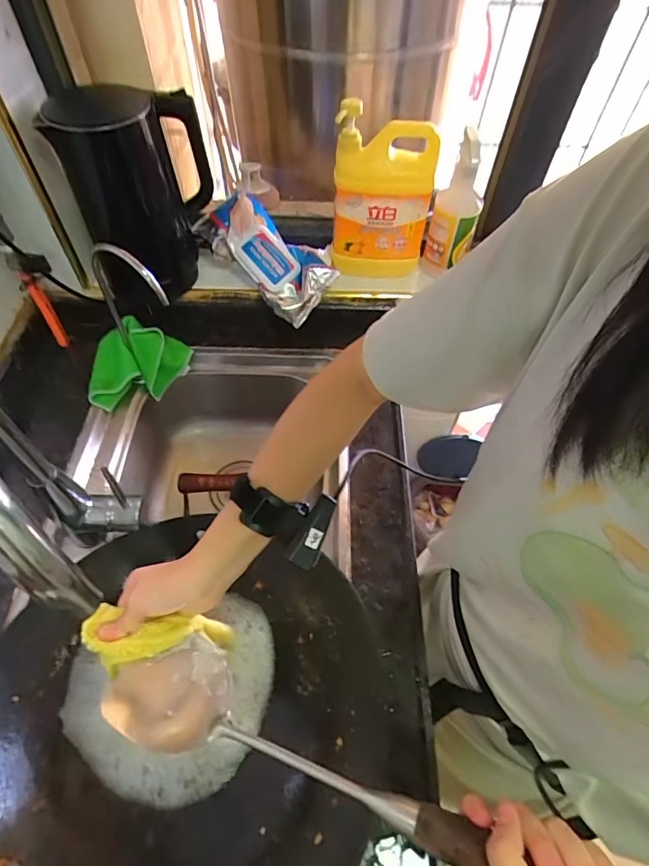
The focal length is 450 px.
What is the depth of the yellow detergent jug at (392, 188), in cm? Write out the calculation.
Edge pixels: (356, 97), (349, 275)
True span ≈ 28.3 cm
Span in pixels = √((356 - 349)² + (275 - 97)²) = 178 px
Depth = focal length · true span / span in pixels = 450 · 28.3 / 178 = 71.5 cm
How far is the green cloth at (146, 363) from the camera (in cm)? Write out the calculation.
Edge pixels: (152, 327), (112, 412)
True span ≈ 15.3 cm
Span in pixels = √((152 - 112)² + (412 - 327)²) = 94 px
Depth = focal length · true span / span in pixels = 450 · 15.3 / 94 = 73.2 cm
